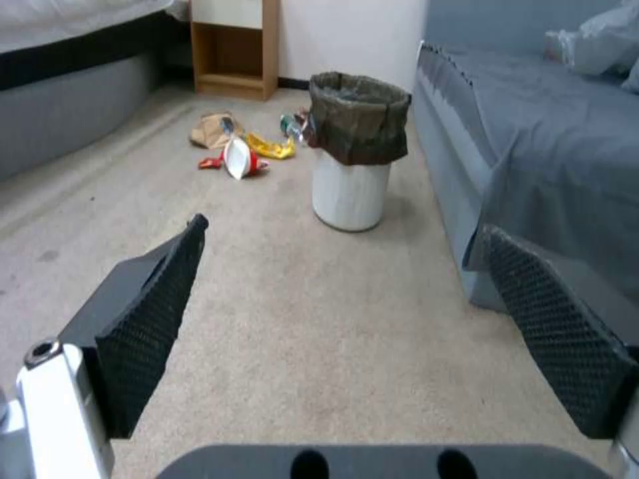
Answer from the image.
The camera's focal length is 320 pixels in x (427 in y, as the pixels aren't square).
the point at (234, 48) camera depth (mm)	1811
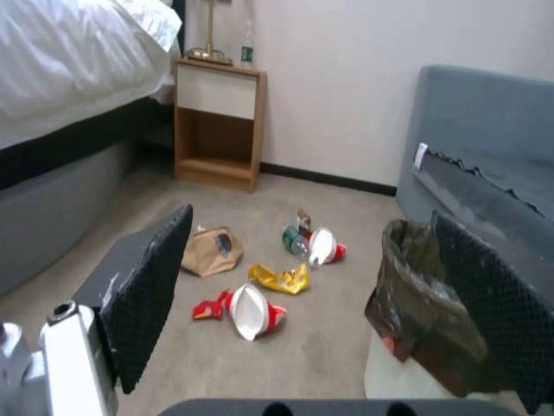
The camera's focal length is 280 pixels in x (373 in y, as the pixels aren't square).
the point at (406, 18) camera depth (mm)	1398
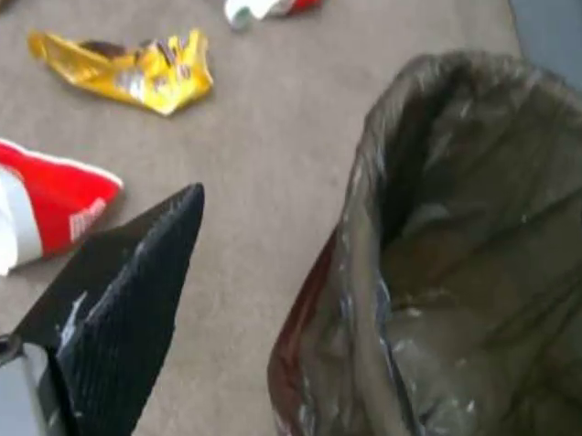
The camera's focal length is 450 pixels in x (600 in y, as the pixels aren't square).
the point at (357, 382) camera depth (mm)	174
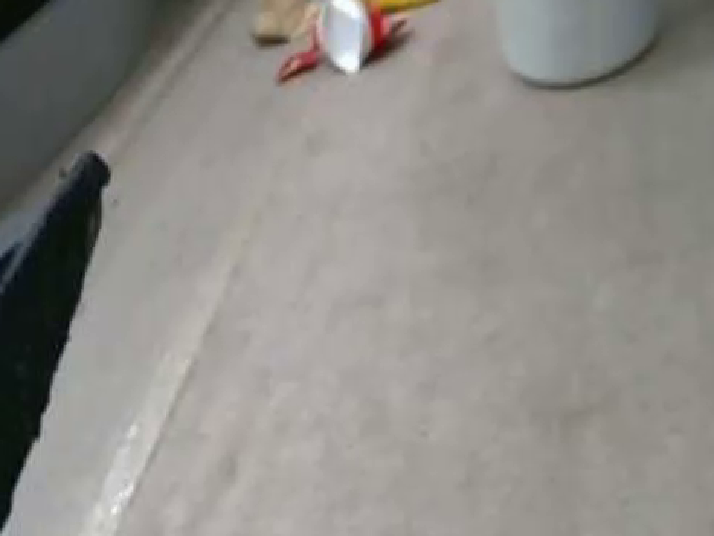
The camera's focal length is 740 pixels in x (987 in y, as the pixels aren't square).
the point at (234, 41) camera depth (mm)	1460
